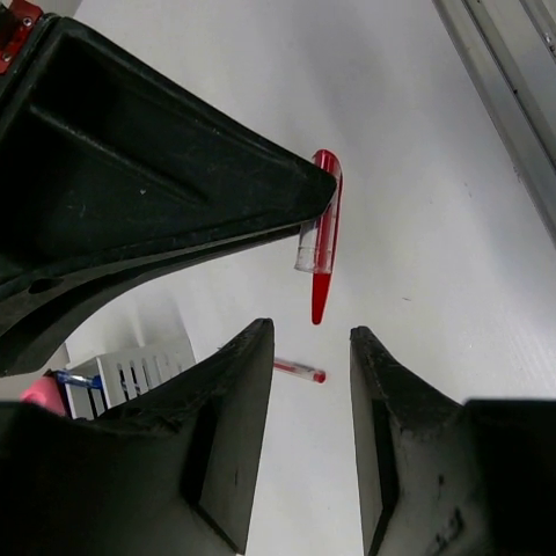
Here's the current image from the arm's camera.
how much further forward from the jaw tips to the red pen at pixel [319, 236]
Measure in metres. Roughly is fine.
0.01

